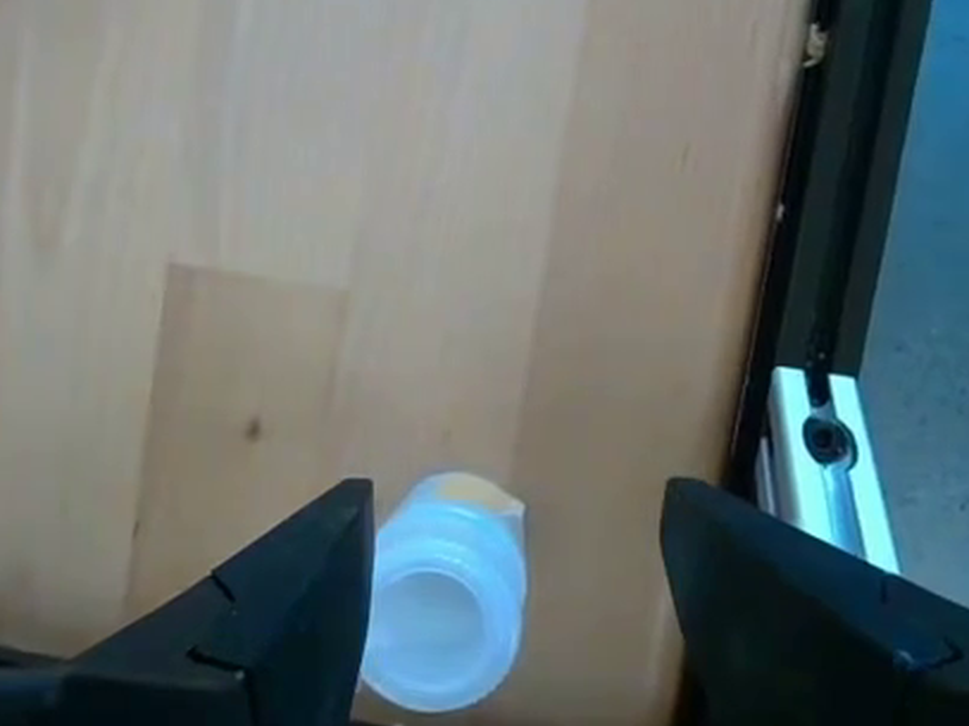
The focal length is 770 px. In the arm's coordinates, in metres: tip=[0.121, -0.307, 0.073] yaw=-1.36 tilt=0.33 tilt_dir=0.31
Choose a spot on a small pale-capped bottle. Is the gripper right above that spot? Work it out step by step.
Small pale-capped bottle: at (441, 610)
Going straight down, the gripper lands at: (498, 455)
Offset right in the image ~ -0.011 m
Offset up in the image ~ -0.020 m
Image right, in the arm's axes = (cos(yaw), sin(yaw)) = (cos(-1.36), sin(-1.36)) = (0.209, -0.978)
Image up, in the arm's axes = (-sin(yaw), cos(yaw)) = (0.978, 0.209)
Move = offset right * image right + offset up * image up = -0.011 * (0.209, -0.978) + (-0.020) * (0.978, 0.209) = (-0.022, 0.007) m
Goal = tip + move = (0.121, -0.307) + (-0.022, 0.007) = (0.099, -0.300) m
Length of the move = sqrt((-0.022)**2 + 0.007**2) = 0.023 m
Lined up (within 0.02 m)? 0.023 >= 0.02, so no
